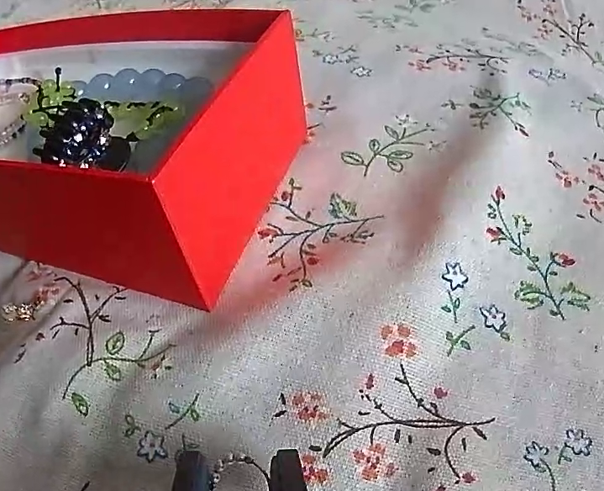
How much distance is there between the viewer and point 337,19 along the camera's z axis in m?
0.301

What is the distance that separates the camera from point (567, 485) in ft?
0.386

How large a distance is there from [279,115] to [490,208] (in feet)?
0.266

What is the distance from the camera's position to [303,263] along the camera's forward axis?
0.556 ft

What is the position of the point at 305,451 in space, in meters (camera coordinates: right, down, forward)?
(0.002, 0.054, 0.128)

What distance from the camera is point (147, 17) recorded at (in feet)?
0.616

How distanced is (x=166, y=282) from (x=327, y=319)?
5.0 centimetres

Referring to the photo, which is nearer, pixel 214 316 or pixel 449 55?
pixel 214 316

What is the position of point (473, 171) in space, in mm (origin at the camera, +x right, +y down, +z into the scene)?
(65, -30, 189)

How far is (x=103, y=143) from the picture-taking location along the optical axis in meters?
0.137

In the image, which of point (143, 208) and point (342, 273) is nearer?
point (143, 208)

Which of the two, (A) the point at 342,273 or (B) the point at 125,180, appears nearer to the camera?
(B) the point at 125,180

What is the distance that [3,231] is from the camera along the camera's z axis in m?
0.173

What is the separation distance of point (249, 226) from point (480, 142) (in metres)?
0.101

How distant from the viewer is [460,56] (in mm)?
255

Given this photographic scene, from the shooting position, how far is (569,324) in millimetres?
151

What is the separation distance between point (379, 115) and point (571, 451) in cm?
15.4
